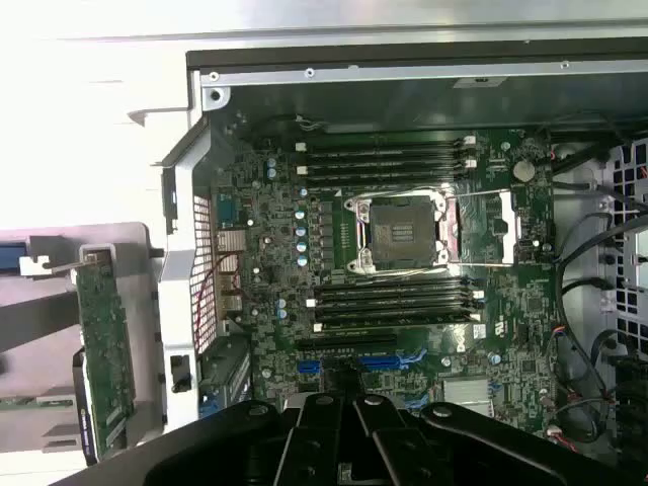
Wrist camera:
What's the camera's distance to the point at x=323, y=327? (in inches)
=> That's 13.6in.
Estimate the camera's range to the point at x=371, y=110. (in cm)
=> Around 28.5cm.
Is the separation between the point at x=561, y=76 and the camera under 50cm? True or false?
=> true
